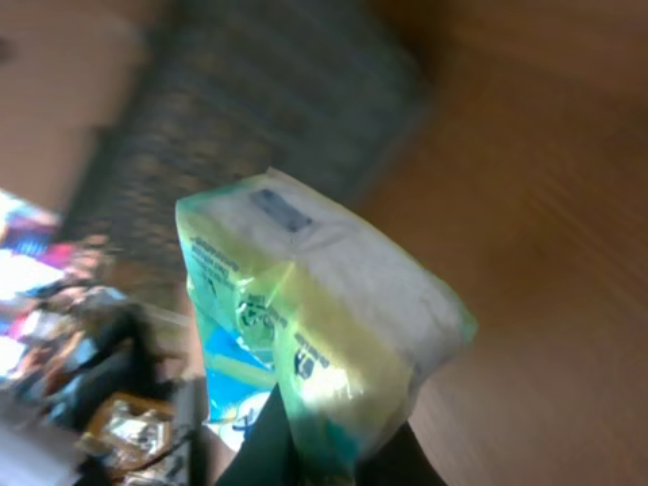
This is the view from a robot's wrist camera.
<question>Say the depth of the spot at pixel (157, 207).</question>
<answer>around 17.7 inches</answer>
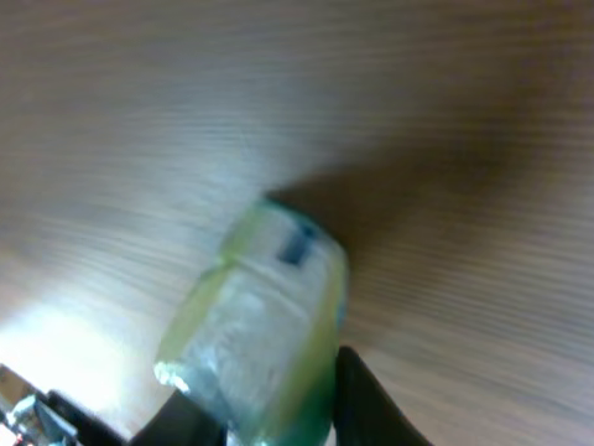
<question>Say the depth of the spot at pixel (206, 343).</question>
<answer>around 2.7 inches</answer>
